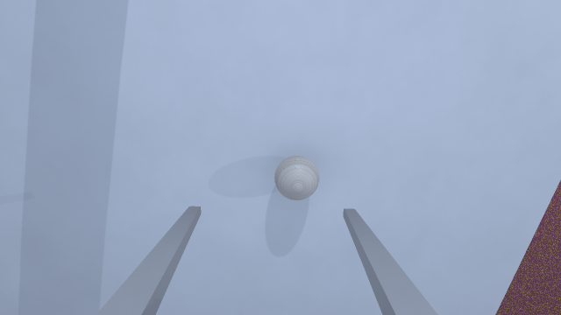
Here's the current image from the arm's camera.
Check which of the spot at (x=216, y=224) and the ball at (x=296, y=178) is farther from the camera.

the spot at (x=216, y=224)

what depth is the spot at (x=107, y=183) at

29.9 centimetres

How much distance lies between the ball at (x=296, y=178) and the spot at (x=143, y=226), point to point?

18.8 centimetres

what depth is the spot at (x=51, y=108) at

27.3 centimetres

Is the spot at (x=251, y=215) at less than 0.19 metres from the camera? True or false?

false

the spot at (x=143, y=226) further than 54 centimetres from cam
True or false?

false

